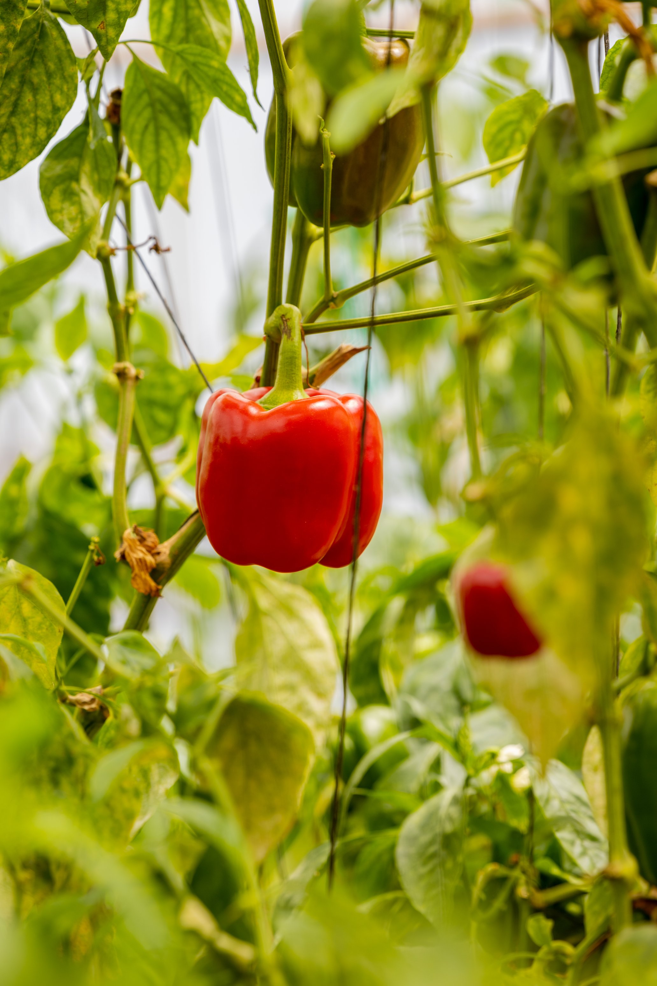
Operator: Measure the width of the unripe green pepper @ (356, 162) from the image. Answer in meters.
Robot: 0.093 meters.
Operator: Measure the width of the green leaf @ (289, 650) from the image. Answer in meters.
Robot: 0.056 meters.
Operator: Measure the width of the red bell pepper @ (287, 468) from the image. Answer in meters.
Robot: 0.085 meters.
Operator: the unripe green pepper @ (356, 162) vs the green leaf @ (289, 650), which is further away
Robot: The green leaf.
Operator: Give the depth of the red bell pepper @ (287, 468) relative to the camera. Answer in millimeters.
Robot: 618 millimeters.
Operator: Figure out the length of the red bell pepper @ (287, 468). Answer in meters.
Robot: 0.123 meters.
